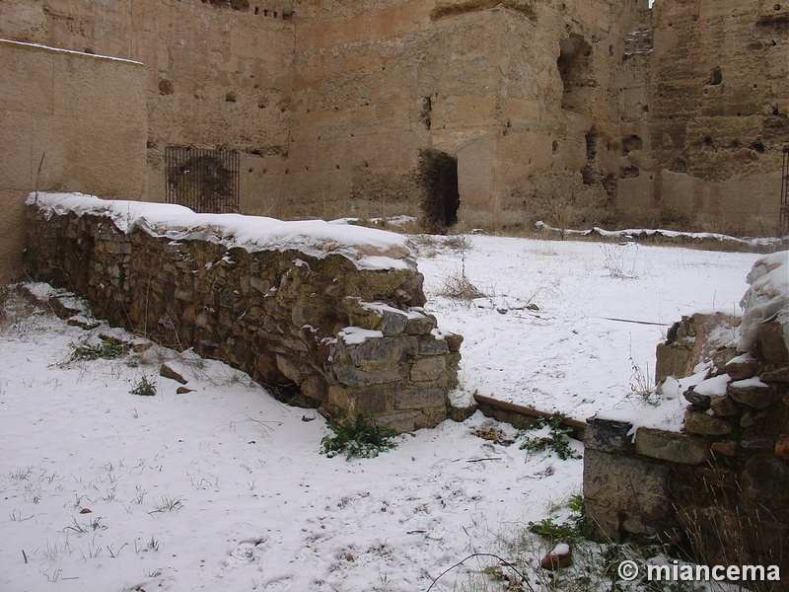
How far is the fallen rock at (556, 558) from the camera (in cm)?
267.8
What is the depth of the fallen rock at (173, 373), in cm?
503.1
